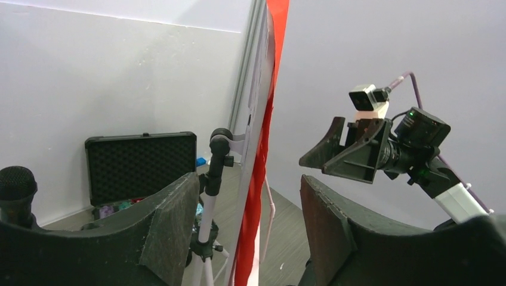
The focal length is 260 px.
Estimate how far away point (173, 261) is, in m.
0.096
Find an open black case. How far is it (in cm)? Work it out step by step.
Position in the image: (140, 164)
Endpoints: (88, 172), (195, 162)
Size in the image = √((195 − 88)² + (172 − 162)²) = 107 px
Real size ≈ 33.0 cm
Depth = focal length × real size / size in the image = 260 × 33.0 / 107 = 80.2 cm
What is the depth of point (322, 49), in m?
0.902
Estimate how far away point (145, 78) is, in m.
0.804
